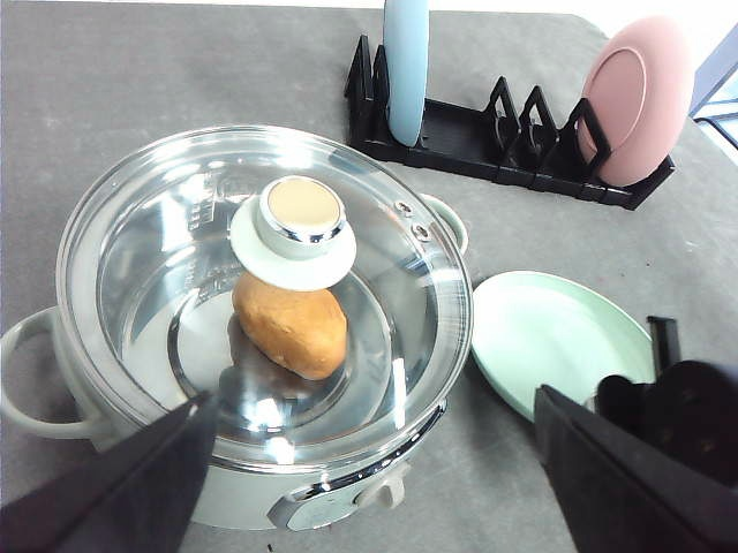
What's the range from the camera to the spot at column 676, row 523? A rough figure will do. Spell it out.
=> Eight centimetres.
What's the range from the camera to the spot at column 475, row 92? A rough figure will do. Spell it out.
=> Seventy-eight centimetres.
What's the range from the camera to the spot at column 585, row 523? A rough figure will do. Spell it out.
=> Ten centimetres.
